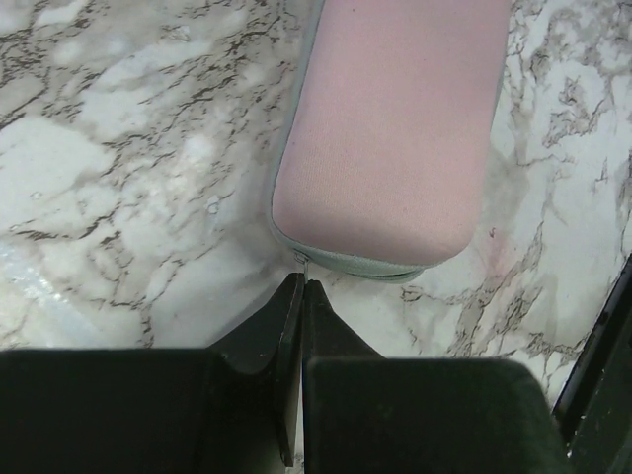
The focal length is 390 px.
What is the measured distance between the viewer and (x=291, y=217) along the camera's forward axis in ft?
0.387

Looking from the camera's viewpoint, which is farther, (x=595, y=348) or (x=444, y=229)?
(x=595, y=348)

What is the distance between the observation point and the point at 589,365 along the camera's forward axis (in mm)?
253

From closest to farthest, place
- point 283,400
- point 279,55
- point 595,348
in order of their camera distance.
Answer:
point 283,400 < point 279,55 < point 595,348

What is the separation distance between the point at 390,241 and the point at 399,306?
7.3 centimetres

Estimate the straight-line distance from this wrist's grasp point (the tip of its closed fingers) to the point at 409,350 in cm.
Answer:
7.1

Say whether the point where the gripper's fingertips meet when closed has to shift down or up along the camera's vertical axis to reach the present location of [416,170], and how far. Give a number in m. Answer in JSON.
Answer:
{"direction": "up", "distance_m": 0.042}

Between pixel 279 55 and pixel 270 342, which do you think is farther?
pixel 279 55

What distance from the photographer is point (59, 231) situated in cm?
12.7

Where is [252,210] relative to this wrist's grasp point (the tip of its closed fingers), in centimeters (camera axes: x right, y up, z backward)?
(-2.1, 3.1, -0.9)

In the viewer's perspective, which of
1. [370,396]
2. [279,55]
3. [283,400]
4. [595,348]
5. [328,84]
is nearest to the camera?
[370,396]

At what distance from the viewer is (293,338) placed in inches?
3.58

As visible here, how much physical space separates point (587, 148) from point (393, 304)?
20.4 cm

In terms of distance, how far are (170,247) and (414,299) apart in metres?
0.116

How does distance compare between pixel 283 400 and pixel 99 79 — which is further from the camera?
pixel 99 79

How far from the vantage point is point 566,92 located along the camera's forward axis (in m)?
0.268

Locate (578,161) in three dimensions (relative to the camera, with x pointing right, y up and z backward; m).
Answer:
(0.181, 0.056, -0.267)

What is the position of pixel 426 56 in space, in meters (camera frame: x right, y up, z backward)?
(0.036, 0.062, -0.128)

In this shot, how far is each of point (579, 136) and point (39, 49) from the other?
313 mm

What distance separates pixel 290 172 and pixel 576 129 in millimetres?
250

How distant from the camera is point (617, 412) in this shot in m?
0.260

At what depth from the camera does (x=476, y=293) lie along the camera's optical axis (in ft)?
0.689

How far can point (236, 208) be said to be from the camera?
0.155m

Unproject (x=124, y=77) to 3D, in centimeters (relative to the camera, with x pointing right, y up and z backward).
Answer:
(-7.1, 6.0, -14.1)

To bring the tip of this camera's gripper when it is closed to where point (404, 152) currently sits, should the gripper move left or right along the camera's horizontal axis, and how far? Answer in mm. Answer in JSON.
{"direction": "right", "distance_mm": 34}

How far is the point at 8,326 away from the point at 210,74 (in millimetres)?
114

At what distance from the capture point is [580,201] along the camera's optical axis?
26.3 cm
